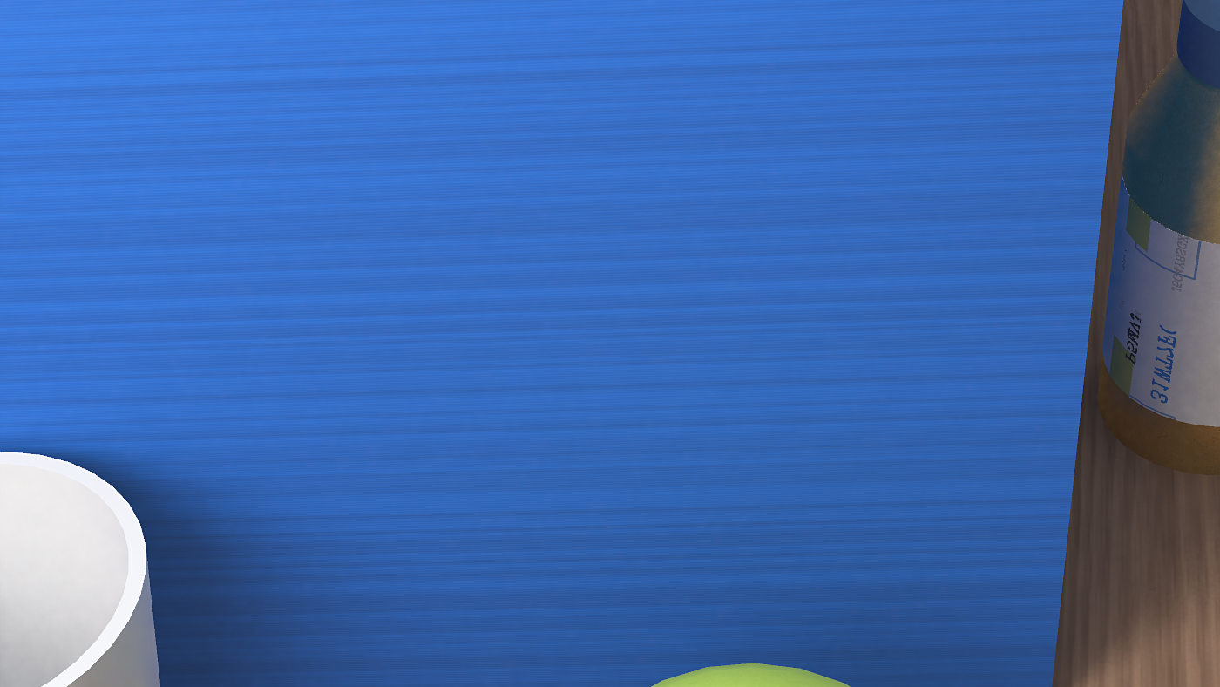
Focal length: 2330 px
What's the 3D distance the spot at pixel [884, 231] to the spot at pixel [175, 24]?
(A) 23.3 cm (B) 45.2 cm (C) 6.2 cm (D) 12.0 cm
(D) 12.0 cm
Tell me how far it is between the spot at pixel [452, 332] and the spot at pixel [1202, 68].
(A) 34.7 cm (B) 16.2 cm (C) 74.4 cm
(B) 16.2 cm
How far back from the lens is the spot at pixel [1202, 68]?
(A) 31.9 cm (B) 45.9 cm
(B) 45.9 cm
Find the distance between the spot at pixel [233, 390] and the camera.
(A) 26.4 cm (B) 41.6 cm (C) 65.7 cm (D) 16.7 cm
(B) 41.6 cm
Give the 3D distance separating the spot at pixel [110, 124] and the spot at pixel [599, 329].
(A) 9.0 cm (B) 6.0 cm
(A) 9.0 cm
Find out if the spot at pixel [884, 231] is farther than 80 cm from the camera
(A) Yes (B) No
(B) No
Depth reading at the spot at pixel [110, 124]?
(A) 20.8 cm (B) 68.4 cm (C) 37.7 cm (D) 11.5 cm
(C) 37.7 cm
The spot at pixel [599, 329] is how far from the camera?
(A) 20.6 cm (B) 14.7 cm (C) 28.9 cm (D) 40.4 cm
(D) 40.4 cm
